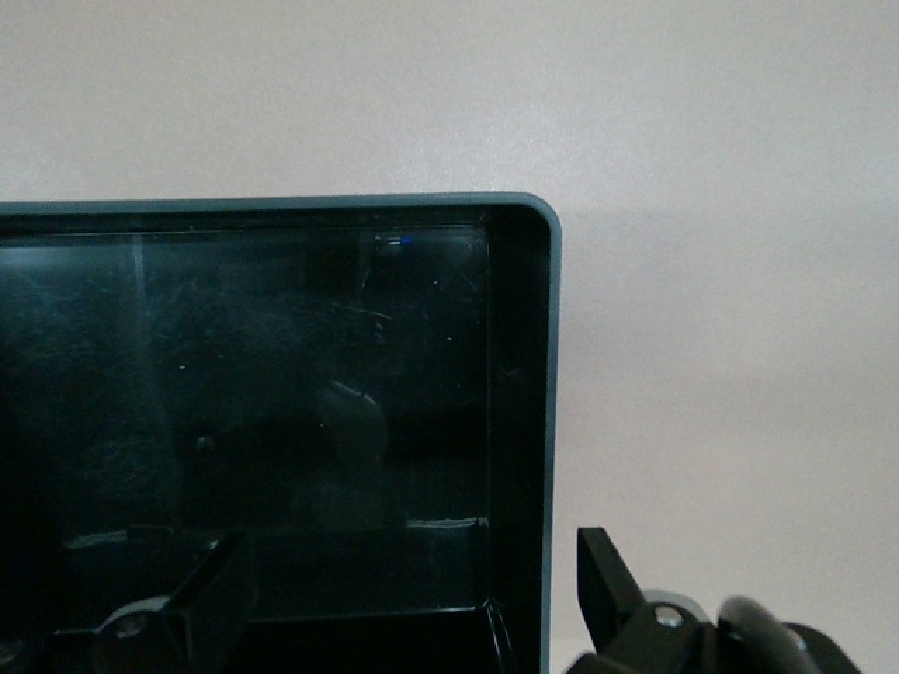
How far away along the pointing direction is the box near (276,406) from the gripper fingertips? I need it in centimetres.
12.6 cm
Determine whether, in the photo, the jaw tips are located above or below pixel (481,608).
Above
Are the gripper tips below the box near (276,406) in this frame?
Yes
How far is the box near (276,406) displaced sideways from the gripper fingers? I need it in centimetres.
Left: 8.1 cm
